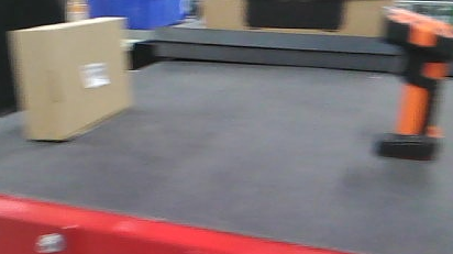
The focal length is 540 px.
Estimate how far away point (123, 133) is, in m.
0.774
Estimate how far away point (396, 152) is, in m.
0.695
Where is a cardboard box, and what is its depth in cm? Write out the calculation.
Location: (72, 77)
Endpoints: (65, 24), (80, 133)
Size in the image = √((80 - 65)² + (133 - 24)²) = 110 px
True size ≈ 15.3 cm
Depth = focal length · true size / size in the image = 540 · 15.3 / 110 = 75.1 cm
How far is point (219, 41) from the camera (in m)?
1.334
